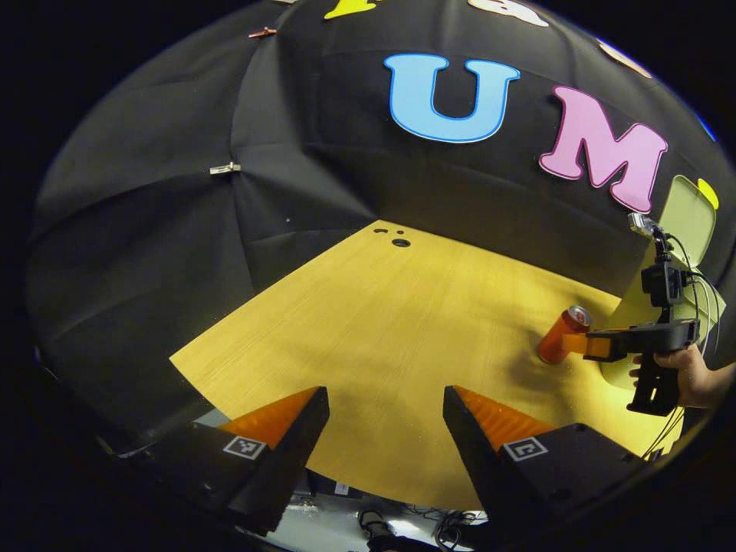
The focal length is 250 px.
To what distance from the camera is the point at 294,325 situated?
1.271 ft

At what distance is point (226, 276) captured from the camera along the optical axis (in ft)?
2.25

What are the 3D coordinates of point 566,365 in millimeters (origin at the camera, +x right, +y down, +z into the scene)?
(369, 188, 316)

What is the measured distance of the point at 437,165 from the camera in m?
0.56

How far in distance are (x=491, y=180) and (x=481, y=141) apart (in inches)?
4.67

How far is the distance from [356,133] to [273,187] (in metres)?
0.31

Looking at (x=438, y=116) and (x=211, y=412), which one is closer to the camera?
(x=438, y=116)

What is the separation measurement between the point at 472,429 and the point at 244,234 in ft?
2.55

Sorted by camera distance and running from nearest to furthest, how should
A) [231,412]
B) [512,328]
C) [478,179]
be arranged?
1. [231,412]
2. [512,328]
3. [478,179]

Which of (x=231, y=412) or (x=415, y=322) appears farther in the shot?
(x=415, y=322)

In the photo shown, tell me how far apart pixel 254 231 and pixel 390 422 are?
0.70 meters

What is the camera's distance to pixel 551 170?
0.42m

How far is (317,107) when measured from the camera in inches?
22.25

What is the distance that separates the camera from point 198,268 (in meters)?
0.60

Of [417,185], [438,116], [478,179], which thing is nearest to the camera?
[438,116]

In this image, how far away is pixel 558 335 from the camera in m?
0.30

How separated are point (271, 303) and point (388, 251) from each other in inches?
13.71

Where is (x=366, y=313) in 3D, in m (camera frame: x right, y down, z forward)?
(-0.004, 0.075, 0.431)

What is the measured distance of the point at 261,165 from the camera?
0.62m

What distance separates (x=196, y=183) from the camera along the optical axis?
1.624 feet

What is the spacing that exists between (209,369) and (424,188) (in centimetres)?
67.6

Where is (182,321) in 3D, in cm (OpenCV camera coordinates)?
(-57.3, 15.1, 58.2)

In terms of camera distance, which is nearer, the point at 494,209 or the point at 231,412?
the point at 231,412
